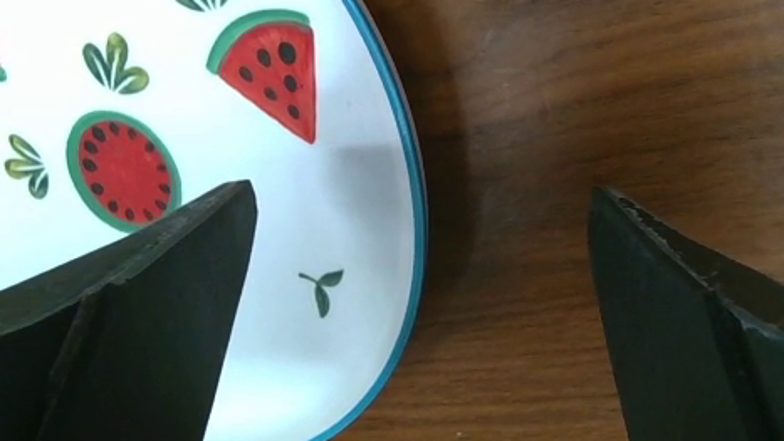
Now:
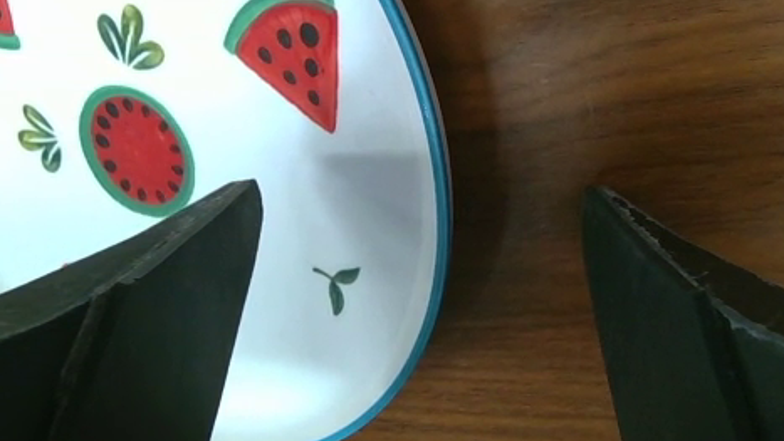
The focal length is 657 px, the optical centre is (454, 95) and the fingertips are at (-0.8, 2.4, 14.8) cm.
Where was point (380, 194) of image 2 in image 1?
[360, 198]
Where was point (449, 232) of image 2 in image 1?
[425, 229]
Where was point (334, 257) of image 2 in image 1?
[319, 261]
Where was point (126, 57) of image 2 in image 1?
[112, 83]
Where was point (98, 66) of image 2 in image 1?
[84, 92]
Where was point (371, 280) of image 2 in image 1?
[355, 281]
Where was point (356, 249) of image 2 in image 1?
[340, 251]
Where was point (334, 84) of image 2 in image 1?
[313, 98]
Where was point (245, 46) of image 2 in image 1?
[227, 66]
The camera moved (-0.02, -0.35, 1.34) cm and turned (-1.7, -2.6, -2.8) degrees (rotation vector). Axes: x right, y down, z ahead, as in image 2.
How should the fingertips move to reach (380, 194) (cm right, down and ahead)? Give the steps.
In image 1: (360, 198)
Lens distortion: small
With the camera's turn undone = (360, 198) rotated by (1.7, 2.6, 2.8) degrees = (386, 174)
Shift in y = 174 − 194 = -20 px
Pixels from centre = 174 − 95 = 79 px
Depth = (focal length × move down − pixels from centre × move ahead) ÷ shift = (657 × (-0.35) − 79 × 1.34) ÷ (-20) = (-229.95 − 105.86) ÷ (-20) = -335.81 ÷ (-20) = 16.8 cm
Right of the camera = (x − centre x) × depth ÷ focal length = (380 − 454) × 16.8 ÷ 657 = -1.9 cm
Down from the camera = (y − centre y) × depth ÷ focal length = (194 − 95) × 16.8 ÷ 657 = 2.5 cm
From the fingertips = (right, down, depth) − fingertips = (-1.9, 2.5, 16.8) − (-0.8, 2.4, 14.8) = (-1.1, 0.1, 2.0) cm
Is that point where the fingertips would close? maybe
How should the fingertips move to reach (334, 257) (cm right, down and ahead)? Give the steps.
In image 1: (319, 261)
Lens distortion: small
With the camera's turn undone = (319, 261) rotated by (1.7, 2.6, 2.8) degrees = (343, 233)
Shift in y = 233 − 257 = -24 px
Pixels from centre = 233 − 95 = 138 px
Depth = (focal length × move down − pixels from centre × move ahead) ÷ shift = (657 × (-0.35) − 138 × 1.34) ÷ (-24) = (-229.95 − 184.92) ÷ (-24) = -414.87 ÷ (-24) = 17.3 cm
Right of the camera = (x − centre x) × depth ÷ focal length = (334 − 454) × 17.3 ÷ 657 = -3.2 cm
Down from the camera = (y − centre y) × depth ÷ focal length = (257 − 95) × 17.3 ÷ 657 = 4.3 cm
From the fingertips = (right, down, depth) − fingertips = (-3.2, 4.3, 17.3) − (-0.8, 2.4, 14.8) = (-2.4, 1.9, 2.5) cm
Is that point where the fingertips would close? no
